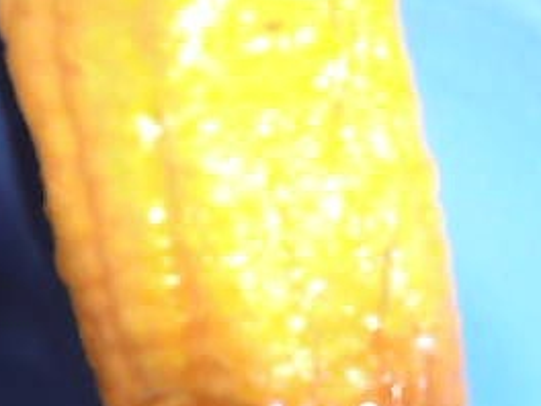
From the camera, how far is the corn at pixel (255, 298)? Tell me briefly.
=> That's 8.8 cm.
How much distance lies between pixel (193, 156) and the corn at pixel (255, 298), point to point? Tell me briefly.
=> Close to 1.5 cm.
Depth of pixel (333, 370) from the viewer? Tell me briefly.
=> Around 9.0 cm.
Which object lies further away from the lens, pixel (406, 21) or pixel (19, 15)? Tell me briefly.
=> Pixel (406, 21) is further away.
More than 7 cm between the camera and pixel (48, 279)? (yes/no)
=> yes
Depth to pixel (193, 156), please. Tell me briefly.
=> 8.7 cm from the camera.
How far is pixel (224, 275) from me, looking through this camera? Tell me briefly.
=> Maybe 8.8 cm.
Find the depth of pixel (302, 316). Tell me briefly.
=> Maybe 8.9 cm.
